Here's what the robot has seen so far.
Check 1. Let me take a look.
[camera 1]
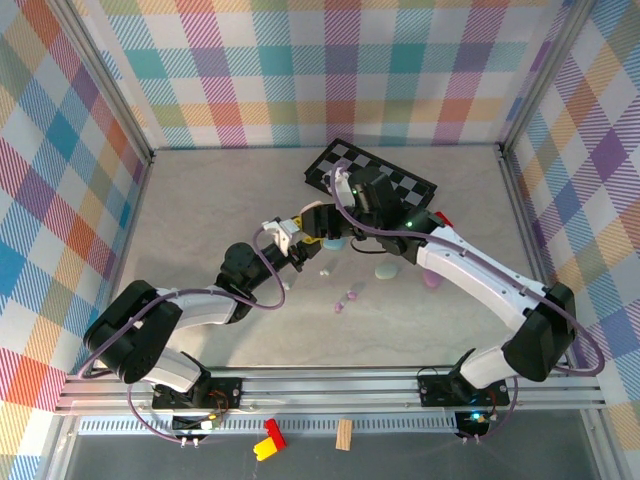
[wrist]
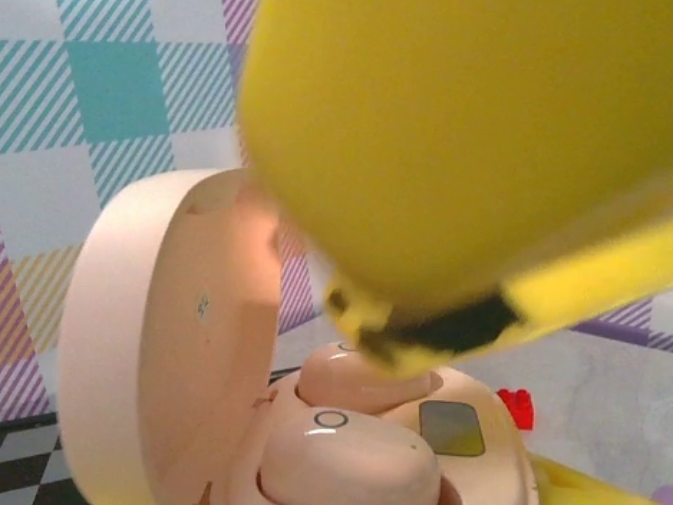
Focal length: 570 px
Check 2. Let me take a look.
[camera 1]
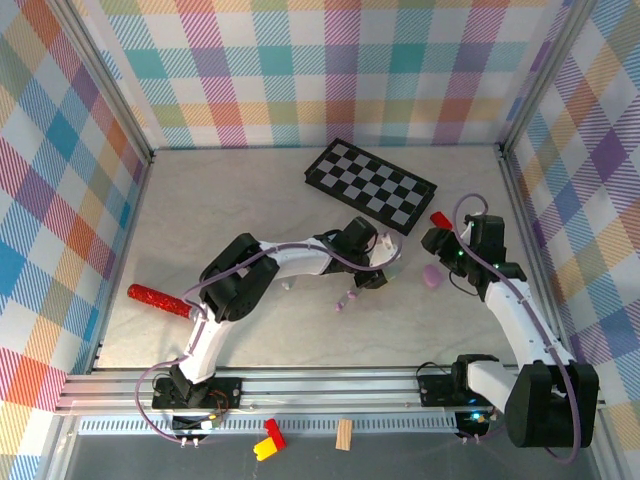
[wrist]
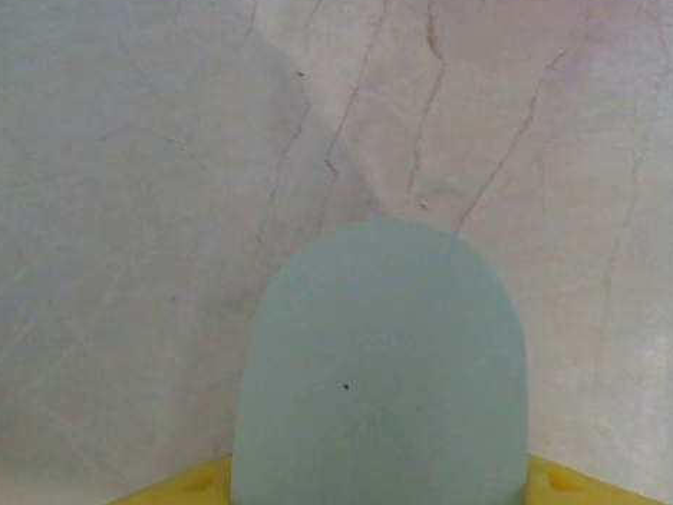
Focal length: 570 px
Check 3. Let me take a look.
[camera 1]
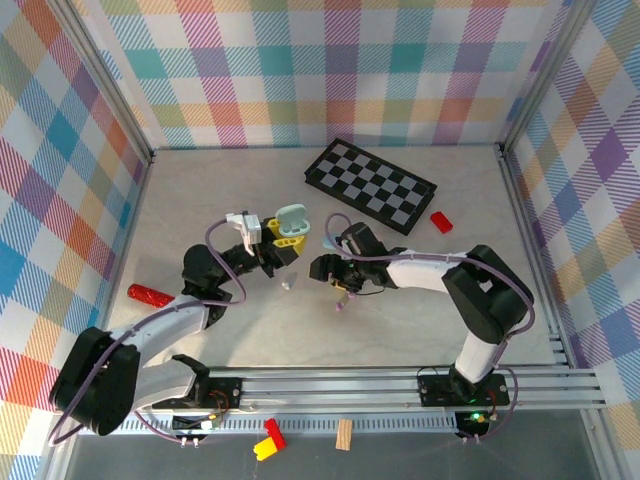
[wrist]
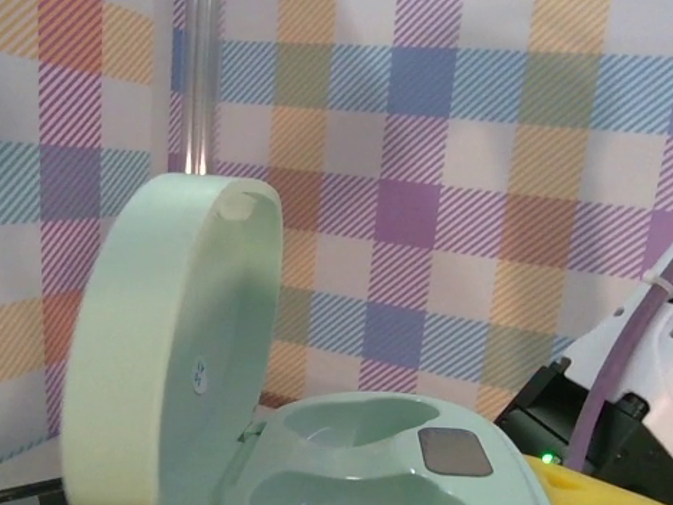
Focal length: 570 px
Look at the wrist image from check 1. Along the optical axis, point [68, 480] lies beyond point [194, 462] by 34 centimeters.
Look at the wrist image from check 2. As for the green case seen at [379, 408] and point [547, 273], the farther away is point [547, 273].
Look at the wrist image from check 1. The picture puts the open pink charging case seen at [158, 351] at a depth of 5 centimeters.
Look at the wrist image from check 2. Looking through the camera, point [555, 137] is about 12 centimeters away.
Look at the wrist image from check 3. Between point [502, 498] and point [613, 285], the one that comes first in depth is point [502, 498].
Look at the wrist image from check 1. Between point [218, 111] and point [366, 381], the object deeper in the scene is point [218, 111].
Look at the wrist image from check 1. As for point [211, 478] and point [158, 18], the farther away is point [158, 18].
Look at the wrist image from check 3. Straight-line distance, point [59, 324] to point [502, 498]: 75 centimeters.
